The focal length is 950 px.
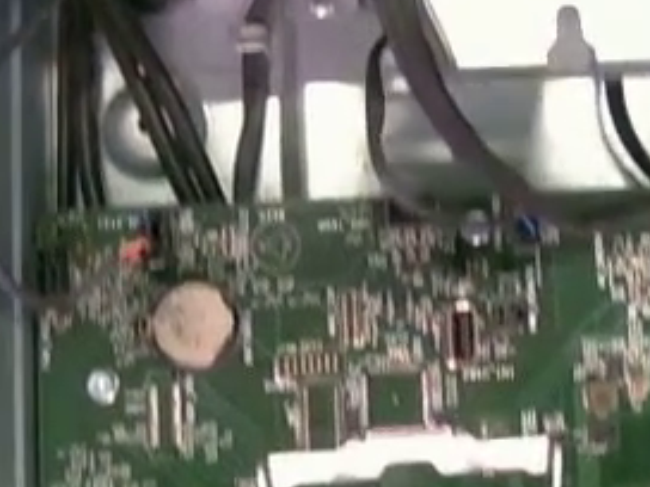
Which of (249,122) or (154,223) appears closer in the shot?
(154,223)

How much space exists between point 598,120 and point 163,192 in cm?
11.8

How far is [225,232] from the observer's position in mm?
241

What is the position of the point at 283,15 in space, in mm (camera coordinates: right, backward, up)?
(-11, -259, 62)

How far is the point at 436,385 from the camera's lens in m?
0.234

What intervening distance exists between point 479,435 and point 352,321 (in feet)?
0.139

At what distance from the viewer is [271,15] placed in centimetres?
25.8

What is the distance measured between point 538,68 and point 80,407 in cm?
14.3

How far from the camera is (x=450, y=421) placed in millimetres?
233

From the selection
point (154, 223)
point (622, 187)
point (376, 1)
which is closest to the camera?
point (376, 1)

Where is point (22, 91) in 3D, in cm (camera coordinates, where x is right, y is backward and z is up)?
(-7.6, -24.4, 3.8)

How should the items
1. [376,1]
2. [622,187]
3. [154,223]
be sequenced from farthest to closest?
1. [622,187]
2. [154,223]
3. [376,1]

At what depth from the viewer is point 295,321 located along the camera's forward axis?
0.238 metres

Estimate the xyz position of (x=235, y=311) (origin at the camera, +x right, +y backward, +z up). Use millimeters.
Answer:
(-22, -236, -17)

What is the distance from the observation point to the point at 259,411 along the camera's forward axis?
23.5 cm

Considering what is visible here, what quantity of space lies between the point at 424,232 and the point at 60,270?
0.091m

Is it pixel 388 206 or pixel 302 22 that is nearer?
pixel 388 206

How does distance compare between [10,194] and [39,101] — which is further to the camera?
[39,101]

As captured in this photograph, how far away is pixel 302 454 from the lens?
0.767 feet

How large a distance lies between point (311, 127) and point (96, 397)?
0.090 metres

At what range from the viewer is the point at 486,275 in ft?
0.775

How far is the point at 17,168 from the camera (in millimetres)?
237

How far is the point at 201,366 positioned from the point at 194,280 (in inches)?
0.86
